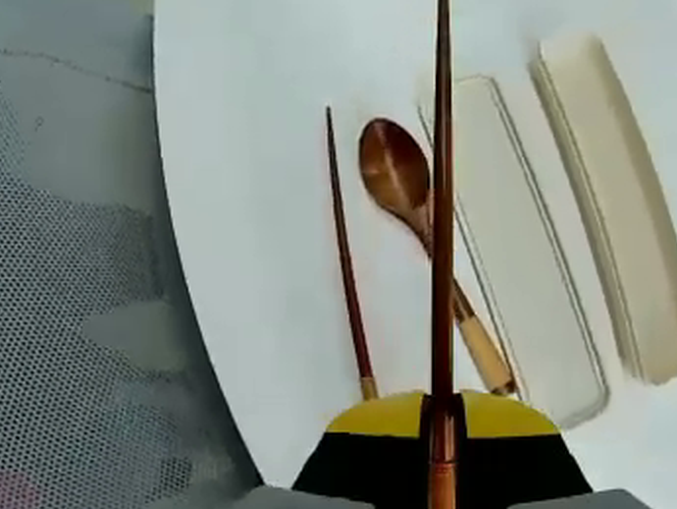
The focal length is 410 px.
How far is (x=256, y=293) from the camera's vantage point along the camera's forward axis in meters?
0.27

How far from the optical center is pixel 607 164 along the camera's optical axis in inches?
8.69

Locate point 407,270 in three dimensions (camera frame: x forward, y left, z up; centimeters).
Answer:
(25.2, -4.2, -1.0)

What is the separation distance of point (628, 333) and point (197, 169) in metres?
0.31

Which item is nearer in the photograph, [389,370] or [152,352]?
[389,370]

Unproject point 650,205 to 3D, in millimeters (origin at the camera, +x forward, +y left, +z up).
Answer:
(208, -195, 27)

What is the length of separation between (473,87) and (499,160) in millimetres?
55

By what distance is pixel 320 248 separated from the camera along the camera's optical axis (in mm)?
264

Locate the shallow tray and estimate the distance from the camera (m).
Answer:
[515,250], 0.238 m

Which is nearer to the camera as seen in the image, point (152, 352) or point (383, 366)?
point (383, 366)

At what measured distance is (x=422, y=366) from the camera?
0.804ft

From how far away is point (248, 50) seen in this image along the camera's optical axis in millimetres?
291

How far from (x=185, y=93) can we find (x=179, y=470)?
0.28 metres

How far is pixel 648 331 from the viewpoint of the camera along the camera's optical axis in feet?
0.68

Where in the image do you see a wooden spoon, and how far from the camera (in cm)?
[401,173], 24.2 cm

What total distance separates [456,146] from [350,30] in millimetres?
121

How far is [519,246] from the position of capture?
23.8 cm

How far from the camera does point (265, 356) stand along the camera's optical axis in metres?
0.27

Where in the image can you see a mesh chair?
(2, 319)
